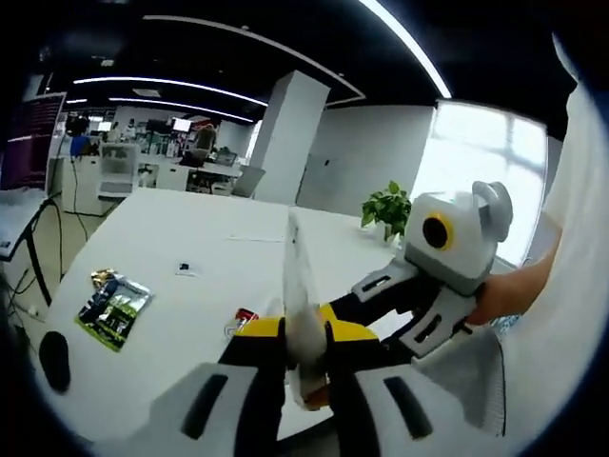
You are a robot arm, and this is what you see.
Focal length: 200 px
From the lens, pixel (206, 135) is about 303.1 cm away.
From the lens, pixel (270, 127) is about 274.2 cm away.
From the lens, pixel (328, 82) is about 282.6 cm away.
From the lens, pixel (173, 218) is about 61.0 cm away.
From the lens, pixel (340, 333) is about 9.0 cm away.
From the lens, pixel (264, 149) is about 283.0 cm away.
